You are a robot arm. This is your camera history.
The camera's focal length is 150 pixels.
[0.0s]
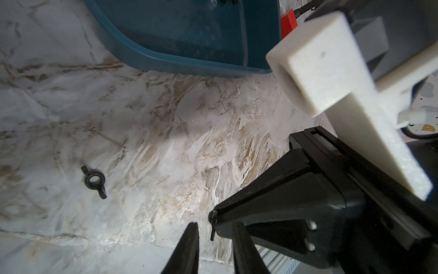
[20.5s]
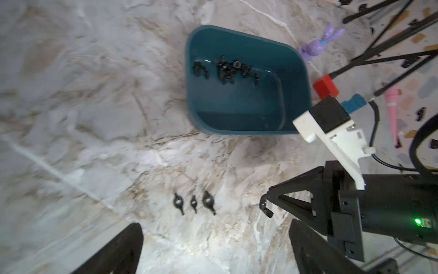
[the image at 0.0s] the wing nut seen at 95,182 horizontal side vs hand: Left
